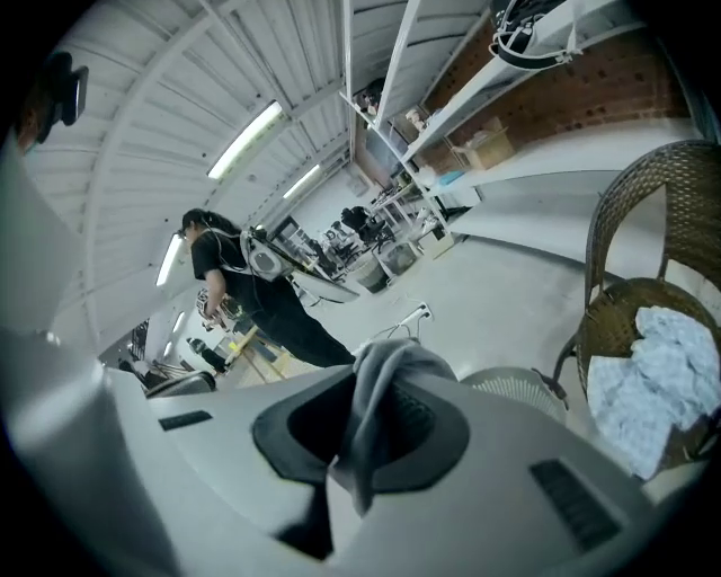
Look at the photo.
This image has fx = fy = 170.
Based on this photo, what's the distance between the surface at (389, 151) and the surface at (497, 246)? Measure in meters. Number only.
1.81
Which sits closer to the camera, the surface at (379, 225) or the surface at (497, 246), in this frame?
surface at (497, 246)
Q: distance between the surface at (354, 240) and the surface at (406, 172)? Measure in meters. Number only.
2.30
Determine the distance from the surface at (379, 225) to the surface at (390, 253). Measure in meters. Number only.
1.46
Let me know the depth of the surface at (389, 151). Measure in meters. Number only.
1.93
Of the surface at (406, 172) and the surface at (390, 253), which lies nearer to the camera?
surface at (390, 253)
